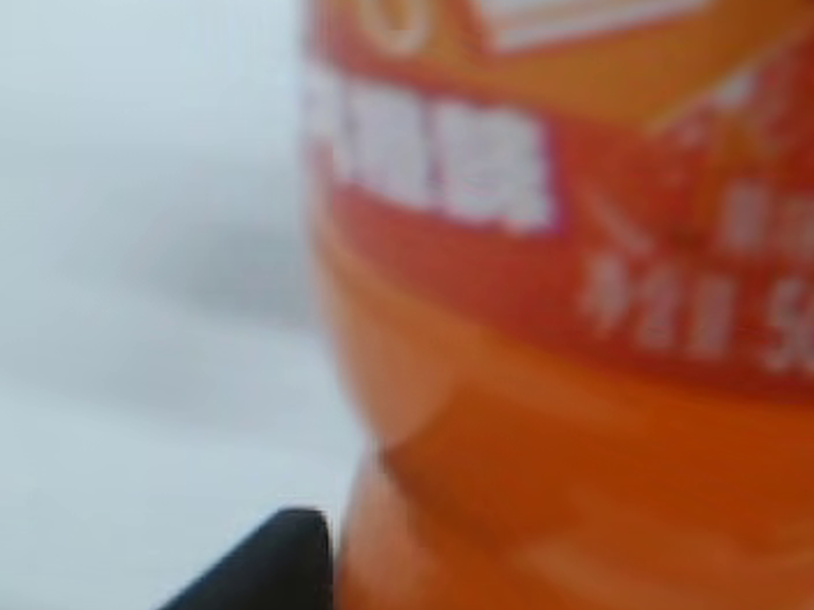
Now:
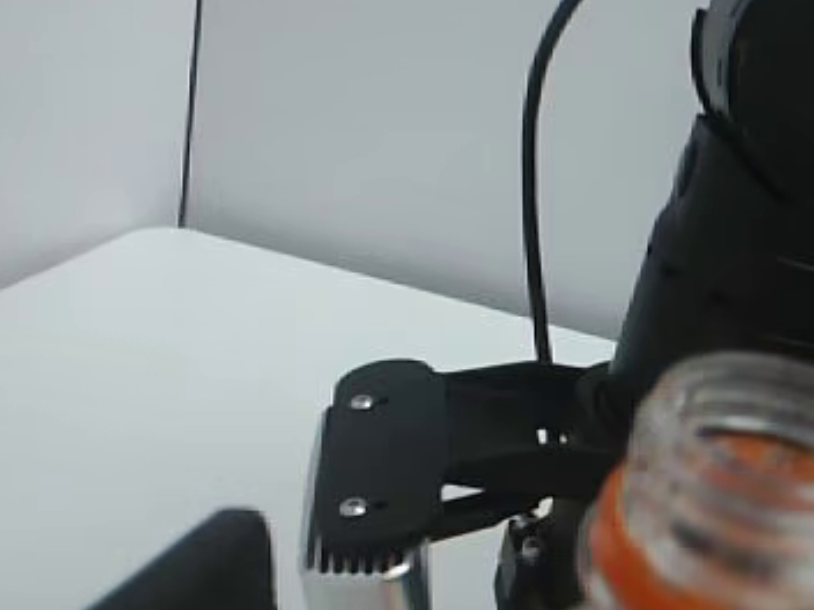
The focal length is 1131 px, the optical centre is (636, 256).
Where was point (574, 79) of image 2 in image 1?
out of view
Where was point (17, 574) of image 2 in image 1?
[3, 97]
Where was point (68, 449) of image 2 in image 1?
[54, 7]
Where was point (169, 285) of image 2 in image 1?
out of view
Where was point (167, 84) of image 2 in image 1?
out of view
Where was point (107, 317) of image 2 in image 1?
out of view
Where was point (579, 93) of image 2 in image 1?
out of view
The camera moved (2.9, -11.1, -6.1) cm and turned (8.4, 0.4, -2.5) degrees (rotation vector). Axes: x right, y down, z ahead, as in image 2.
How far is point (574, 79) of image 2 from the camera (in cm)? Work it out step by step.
Same point in image 1: out of view, so can't triangulate
Depth by eye: about 64.1 cm
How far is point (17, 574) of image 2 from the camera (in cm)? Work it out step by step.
Same point in image 1: (3, 97)
Lens distortion: too large to triangulate
Depth by eye: about 38.1 cm
